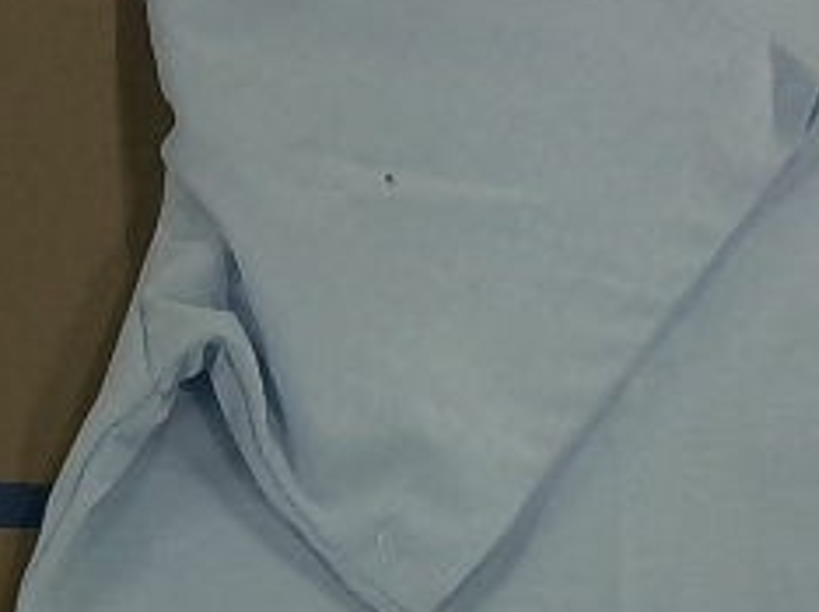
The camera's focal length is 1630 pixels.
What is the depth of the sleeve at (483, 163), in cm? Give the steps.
Physical span ≈ 14.5 cm
Endpoints: (173, 129), (760, 194)
Apparent span = sqrt((760 - 173)^2 + (194 - 129)^2) = 591 px
Depth = focal length * physical span / apparent span = 1630 * 14.5 / 591 = 40.0 cm
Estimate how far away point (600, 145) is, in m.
0.39
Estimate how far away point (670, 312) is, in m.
0.39
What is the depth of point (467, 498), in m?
0.36
